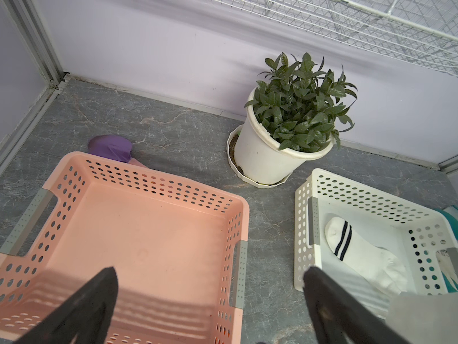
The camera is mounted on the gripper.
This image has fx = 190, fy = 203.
**A stop to keep the potted plant seen at (294, 106) from being shoved away by the gripper should go on which side of the potted plant seen at (294, 106), right or left, in the camera's view?
A: left
B: right**
B

**To get the pink basket seen at (140, 220) centred in the shot as soon as possible, should the camera turn left or right?
A: right
B: left**
B

